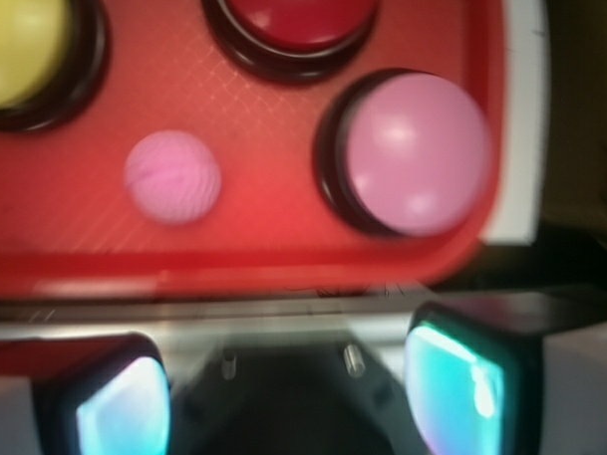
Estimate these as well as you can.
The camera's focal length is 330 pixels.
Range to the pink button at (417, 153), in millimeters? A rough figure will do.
150 mm

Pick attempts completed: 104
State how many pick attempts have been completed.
104 pick attempts

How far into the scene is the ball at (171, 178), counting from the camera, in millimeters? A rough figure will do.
129 mm

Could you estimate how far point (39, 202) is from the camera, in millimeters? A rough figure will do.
154 mm

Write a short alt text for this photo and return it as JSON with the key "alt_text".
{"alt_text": "Dome-topped buttons and a small pink ball on a red tray, seen from a gripper's camera"}

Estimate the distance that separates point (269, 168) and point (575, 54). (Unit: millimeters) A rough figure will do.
218 mm

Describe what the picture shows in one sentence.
A red tray holds yellow, red and pink domed buttons with dark bases and a small pink ball, with gripper fingers at the bottom of the view.

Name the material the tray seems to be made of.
Red plastic

